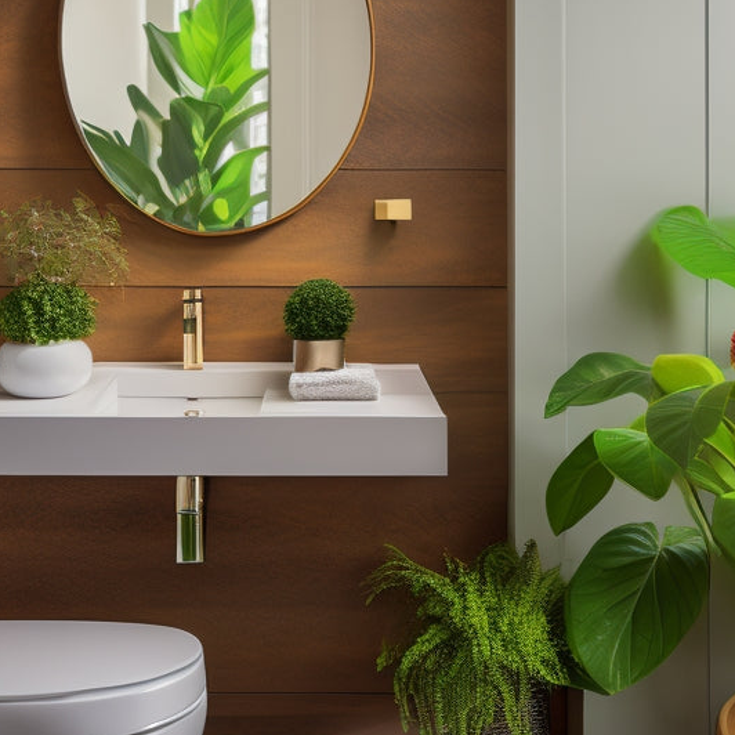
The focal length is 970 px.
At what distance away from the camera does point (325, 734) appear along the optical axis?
2.08m

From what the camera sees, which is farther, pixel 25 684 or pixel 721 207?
pixel 721 207

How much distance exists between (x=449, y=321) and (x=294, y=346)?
13.9 inches

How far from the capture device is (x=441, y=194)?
6.57 feet

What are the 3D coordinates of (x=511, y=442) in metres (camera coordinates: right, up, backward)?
(0.29, -0.15, -1.97)

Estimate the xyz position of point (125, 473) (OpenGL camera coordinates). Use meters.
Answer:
(-0.40, -0.17, -1.62)

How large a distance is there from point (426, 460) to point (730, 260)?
649 millimetres

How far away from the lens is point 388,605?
2.06 metres

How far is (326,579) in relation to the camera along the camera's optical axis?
80.7 inches

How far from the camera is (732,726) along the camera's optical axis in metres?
1.74

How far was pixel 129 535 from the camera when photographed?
203 cm

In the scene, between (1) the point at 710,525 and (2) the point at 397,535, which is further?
(2) the point at 397,535

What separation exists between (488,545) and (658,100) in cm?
96

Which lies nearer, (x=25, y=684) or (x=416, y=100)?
(x=25, y=684)

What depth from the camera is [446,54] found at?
1969mm

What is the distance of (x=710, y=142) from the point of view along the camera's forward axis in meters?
1.88

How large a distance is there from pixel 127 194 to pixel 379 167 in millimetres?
516

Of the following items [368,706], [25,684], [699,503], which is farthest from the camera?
[368,706]

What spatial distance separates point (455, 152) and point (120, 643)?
3.71 feet

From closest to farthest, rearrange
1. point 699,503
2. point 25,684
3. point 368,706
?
point 25,684 → point 699,503 → point 368,706

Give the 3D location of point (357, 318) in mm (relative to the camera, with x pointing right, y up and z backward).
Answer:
(-22, 103, -2021)

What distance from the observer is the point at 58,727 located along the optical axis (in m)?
1.42

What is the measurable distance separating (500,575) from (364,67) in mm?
1041
